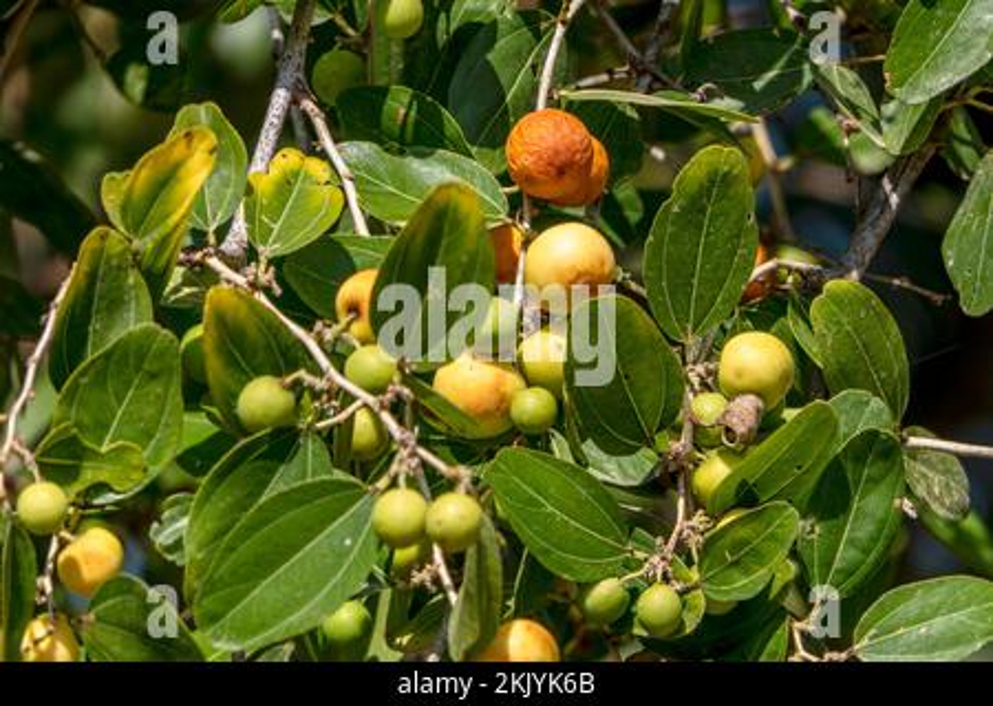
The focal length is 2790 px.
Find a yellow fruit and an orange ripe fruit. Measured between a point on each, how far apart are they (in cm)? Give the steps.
Yellow fruit: at (479, 393), depth ≈ 44.2 cm
Orange ripe fruit: at (550, 155), depth ≈ 47.1 cm
Offset across the image ≈ 4.1 cm
Depth offset = 47.1 − 44.2 = 2.9 cm
Straight-line distance = √(offset across the image² + depth offset²) = √(4.1² + 2.9²) = 5.0 cm
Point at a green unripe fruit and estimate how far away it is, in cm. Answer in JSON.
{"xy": [755, 367], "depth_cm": 45.3}
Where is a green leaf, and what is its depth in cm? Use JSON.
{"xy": [660, 102], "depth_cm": 47.9}
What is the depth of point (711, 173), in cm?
46.2
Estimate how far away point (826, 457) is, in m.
0.456
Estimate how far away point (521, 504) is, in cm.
44.3
